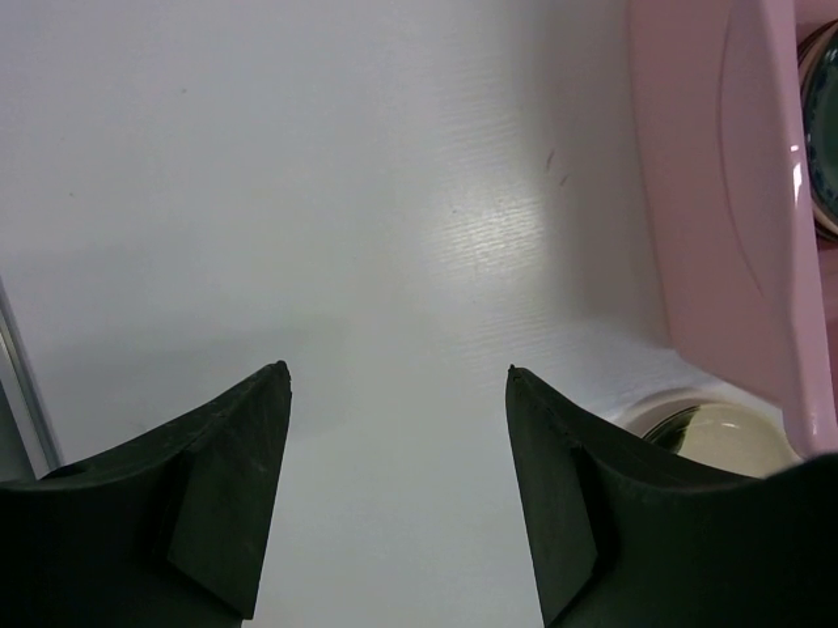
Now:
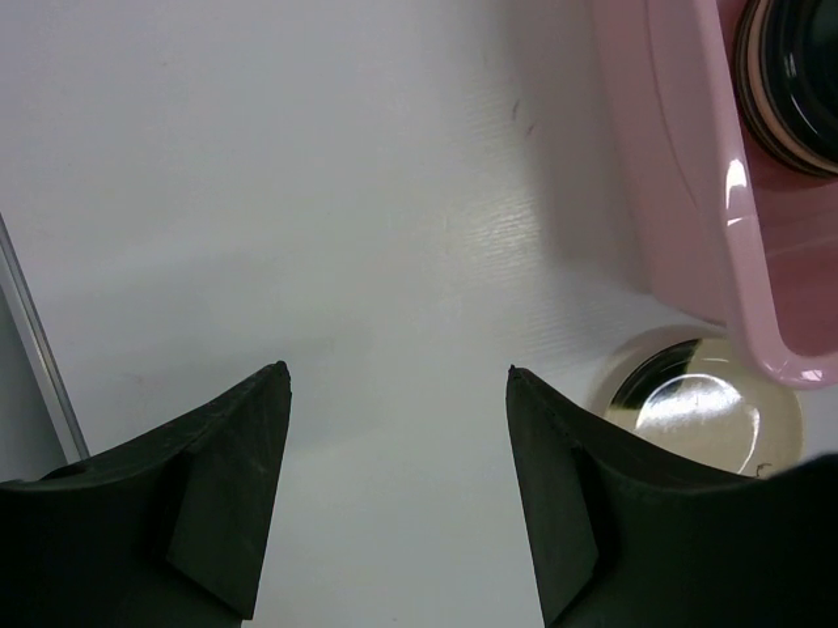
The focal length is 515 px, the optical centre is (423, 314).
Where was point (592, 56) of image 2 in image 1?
[625, 110]
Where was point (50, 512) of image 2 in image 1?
on the gripper
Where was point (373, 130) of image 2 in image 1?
[404, 173]
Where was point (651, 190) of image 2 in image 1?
[687, 252]
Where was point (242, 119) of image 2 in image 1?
[266, 156]
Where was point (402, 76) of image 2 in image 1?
[436, 119]
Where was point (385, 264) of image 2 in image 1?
[411, 312]
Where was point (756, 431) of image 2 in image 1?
hidden
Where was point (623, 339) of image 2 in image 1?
[643, 391]
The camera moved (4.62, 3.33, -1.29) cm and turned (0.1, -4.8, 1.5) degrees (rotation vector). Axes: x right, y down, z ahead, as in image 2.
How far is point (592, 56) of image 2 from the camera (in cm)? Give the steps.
Match in image 1: (625, 110)
Lens distortion: small
With the camera's turn undone = (625, 110) rotated by (-0.1, 4.8, -1.5) degrees = (671, 97)
Parallax in x = 671 - 592 = 79 px
Pixels from centre = 671 - 423 = 248 px
Depth = (focal length · move right - pixels from centre · move ahead) / parallax = (515 · 4.62 - 248 · (-1.29)) / 79 = (2379.3 - (-319.92)) / 79 = 2699.22 / 79 = 34.2 cm
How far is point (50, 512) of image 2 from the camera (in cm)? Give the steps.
Match in image 1: it moves with the camera, so can't triangulate
Depth ≈ 5.2 cm
